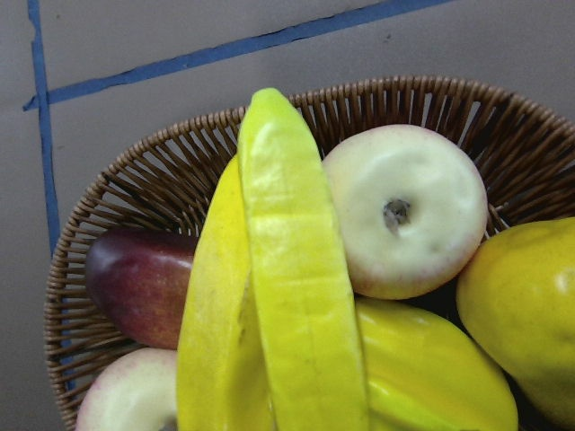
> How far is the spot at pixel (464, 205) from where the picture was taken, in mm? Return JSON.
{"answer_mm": 160}
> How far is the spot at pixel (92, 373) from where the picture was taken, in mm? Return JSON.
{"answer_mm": 248}
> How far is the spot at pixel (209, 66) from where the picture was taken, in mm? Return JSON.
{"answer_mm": 270}
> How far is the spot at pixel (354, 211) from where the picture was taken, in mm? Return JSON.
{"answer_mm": 166}
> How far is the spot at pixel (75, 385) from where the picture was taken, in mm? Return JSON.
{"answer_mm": 242}
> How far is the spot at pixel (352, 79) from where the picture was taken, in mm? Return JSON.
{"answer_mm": 248}
